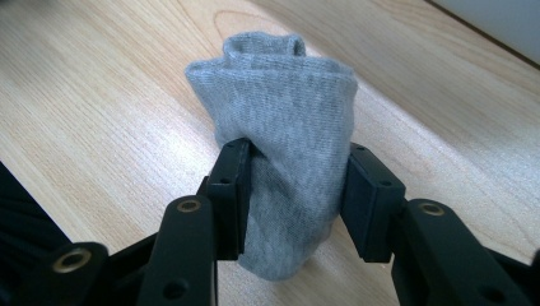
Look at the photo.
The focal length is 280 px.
How far back from the lens is pixel (x=412, y=103), in cm? Roughly is fine. Just the number.
12
I'd like the distance from the camera to pixel (x=270, y=223). (in cm) Roughly is fine. Just the number.
9
Pixel (x=18, y=147) closer than 26 cm to the lens? (yes/no)
yes
How much distance separates the camera from pixel (x=33, y=157), in cm? Roughly is fine. Just the number.
15
